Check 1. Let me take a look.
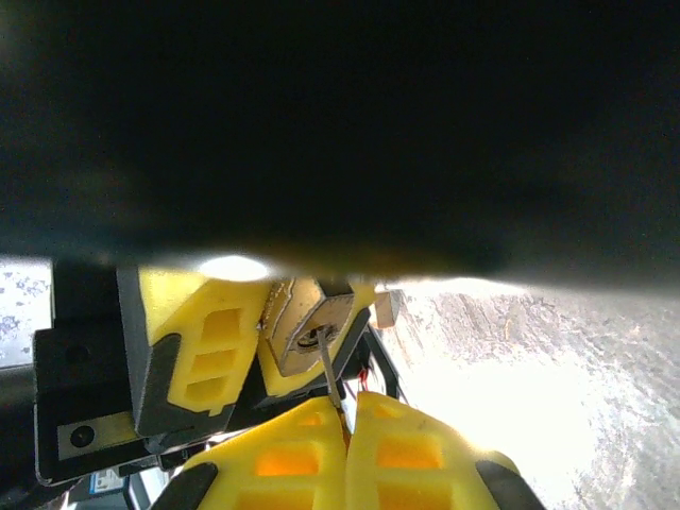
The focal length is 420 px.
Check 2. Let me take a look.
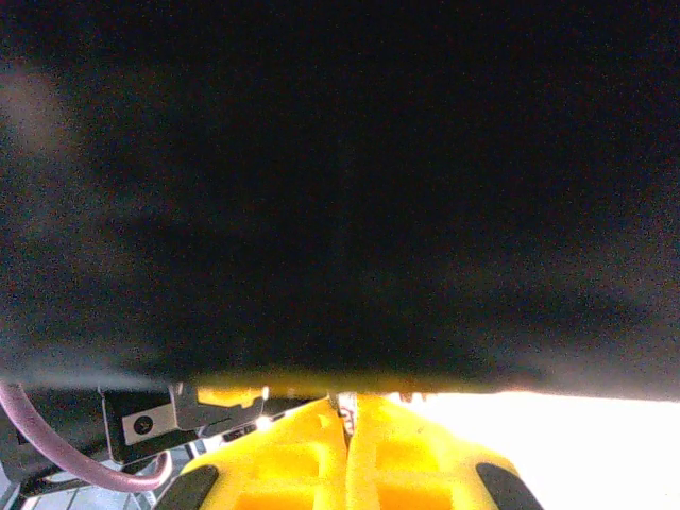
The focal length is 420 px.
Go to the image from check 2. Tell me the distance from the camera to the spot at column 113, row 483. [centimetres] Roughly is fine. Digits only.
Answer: 17
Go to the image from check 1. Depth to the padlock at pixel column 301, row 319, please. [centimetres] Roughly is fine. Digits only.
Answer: 9
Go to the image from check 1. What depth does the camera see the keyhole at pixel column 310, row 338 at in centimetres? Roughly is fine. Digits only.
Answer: 9
